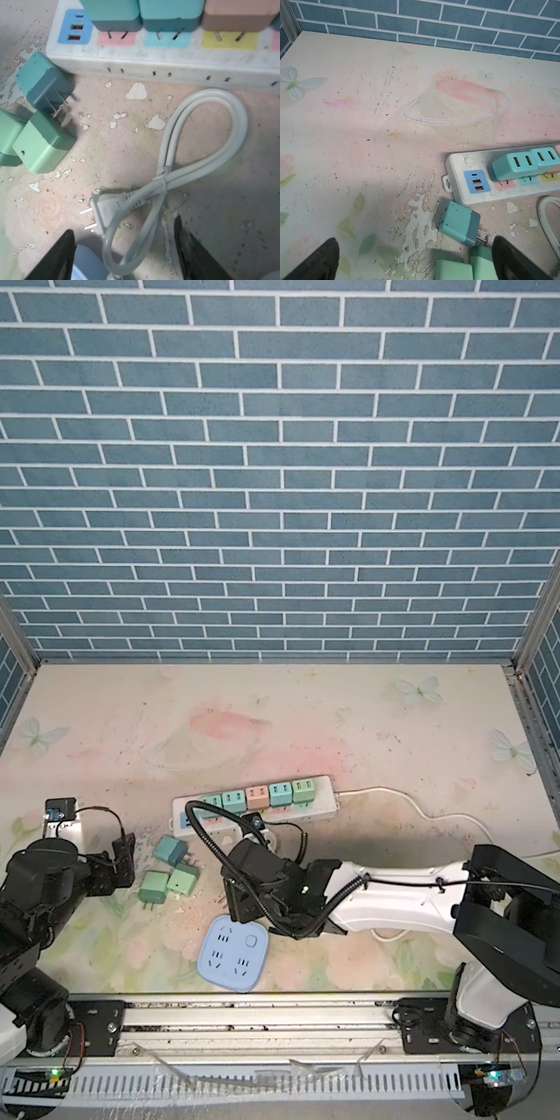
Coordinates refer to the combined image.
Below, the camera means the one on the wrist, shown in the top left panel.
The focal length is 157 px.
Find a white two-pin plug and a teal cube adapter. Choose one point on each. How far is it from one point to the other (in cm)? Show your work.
White two-pin plug: pixel (104, 213), depth ≈ 13.0 cm
Teal cube adapter: pixel (41, 84), depth ≈ 15.3 cm
Gap in the image plane ≈ 12.6 cm
Depth gap = 15.3 - 13.0 = 2.3 cm
Distance = √(gap in the image plane² + depth gap²) = √(12.6² + 2.3²) = 12.8 cm
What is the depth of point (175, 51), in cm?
11.9
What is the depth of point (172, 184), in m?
0.120
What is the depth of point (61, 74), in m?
0.155
